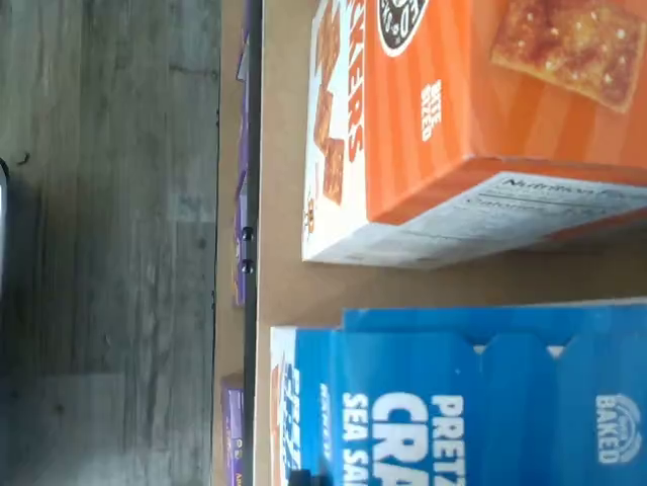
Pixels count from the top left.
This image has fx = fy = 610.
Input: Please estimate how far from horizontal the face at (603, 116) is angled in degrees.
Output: 2
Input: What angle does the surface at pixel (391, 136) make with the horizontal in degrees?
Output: 88
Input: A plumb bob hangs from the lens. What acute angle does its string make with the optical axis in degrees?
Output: 13
